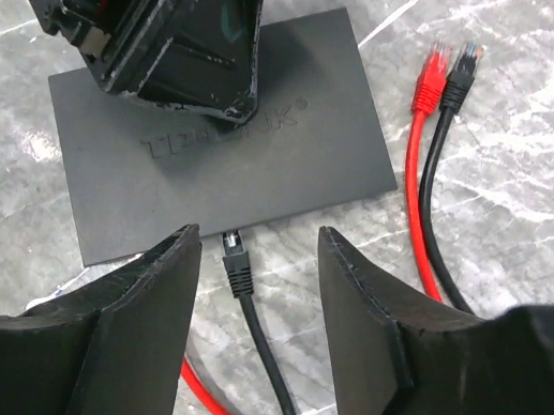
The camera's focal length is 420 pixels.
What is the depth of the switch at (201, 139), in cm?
20.9
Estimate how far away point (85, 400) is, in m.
0.06
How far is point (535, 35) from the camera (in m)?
0.24
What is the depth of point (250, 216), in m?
0.21
